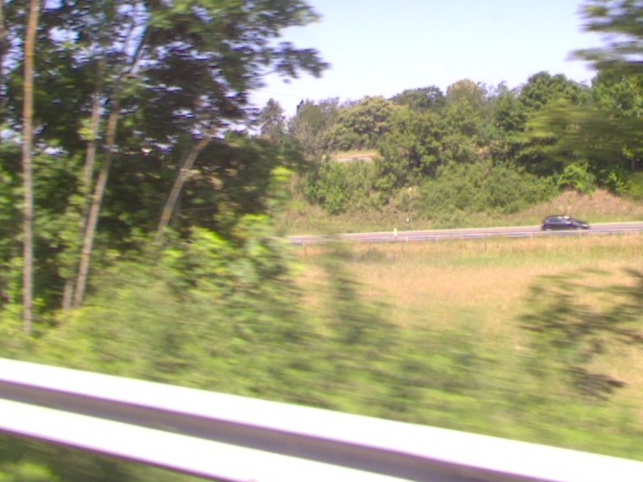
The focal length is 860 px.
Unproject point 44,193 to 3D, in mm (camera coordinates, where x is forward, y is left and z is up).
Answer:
(13915, 4341, 733)

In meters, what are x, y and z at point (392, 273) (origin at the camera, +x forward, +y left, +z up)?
(58.70, -4.87, -2.08)

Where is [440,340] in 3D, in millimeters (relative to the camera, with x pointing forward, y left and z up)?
(36328, -4996, -3986)

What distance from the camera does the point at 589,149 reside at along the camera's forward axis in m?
9.63

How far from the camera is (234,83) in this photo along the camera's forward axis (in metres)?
14.2

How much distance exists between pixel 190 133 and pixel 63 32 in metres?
4.48

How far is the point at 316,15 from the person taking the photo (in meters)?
14.6

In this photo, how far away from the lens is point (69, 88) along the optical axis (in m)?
14.2

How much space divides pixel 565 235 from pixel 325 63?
192 ft

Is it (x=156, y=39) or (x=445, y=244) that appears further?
(x=445, y=244)

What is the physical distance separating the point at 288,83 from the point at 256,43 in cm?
92

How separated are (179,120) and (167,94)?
859 mm

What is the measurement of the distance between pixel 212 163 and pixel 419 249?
55.6 meters

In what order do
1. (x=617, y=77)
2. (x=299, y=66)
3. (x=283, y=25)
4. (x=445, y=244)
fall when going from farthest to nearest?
1. (x=445, y=244)
2. (x=299, y=66)
3. (x=283, y=25)
4. (x=617, y=77)

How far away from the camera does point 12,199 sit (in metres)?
12.7

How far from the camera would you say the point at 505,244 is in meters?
69.6

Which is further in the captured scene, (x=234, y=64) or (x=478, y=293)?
(x=478, y=293)

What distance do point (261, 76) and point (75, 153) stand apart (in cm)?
342

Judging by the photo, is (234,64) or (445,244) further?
(445,244)

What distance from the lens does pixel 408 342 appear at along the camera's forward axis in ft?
119

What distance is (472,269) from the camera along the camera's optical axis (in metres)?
59.5

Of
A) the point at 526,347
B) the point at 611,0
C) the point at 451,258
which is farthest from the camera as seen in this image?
the point at 451,258

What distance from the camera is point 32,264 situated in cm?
1268
